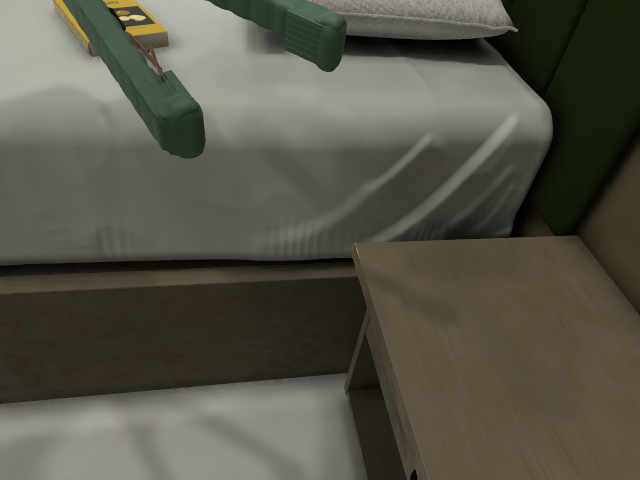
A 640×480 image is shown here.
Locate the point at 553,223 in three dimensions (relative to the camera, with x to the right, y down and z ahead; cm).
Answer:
(35.7, -2.5, 76.2)

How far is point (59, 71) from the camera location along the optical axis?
0.646m

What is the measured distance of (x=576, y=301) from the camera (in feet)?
2.132

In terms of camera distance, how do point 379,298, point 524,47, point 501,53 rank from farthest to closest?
point 501,53, point 524,47, point 379,298

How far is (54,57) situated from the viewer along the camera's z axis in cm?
66.9

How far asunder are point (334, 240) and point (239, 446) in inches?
16.42

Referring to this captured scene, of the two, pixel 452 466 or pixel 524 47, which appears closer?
pixel 452 466

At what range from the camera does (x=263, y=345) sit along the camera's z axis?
892 mm

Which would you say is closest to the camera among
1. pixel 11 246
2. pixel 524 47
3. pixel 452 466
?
pixel 452 466

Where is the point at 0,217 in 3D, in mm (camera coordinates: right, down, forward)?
(-418, -29, 651)

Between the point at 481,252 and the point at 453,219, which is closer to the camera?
the point at 481,252

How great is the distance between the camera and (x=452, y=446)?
0.486 meters

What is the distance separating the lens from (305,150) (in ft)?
2.136

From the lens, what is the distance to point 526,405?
0.529m

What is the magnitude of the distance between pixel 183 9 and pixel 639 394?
0.861m

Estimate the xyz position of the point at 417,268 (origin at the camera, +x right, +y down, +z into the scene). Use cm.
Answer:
(12.9, 3.8, 65.9)

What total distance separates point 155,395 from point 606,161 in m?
0.838

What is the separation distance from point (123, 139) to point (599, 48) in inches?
24.67

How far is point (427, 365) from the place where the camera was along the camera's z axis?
1.807ft

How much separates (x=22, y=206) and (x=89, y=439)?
0.443 m

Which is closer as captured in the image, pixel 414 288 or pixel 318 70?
pixel 414 288

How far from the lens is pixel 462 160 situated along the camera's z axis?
28.81 inches

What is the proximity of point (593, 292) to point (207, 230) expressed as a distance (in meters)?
0.537
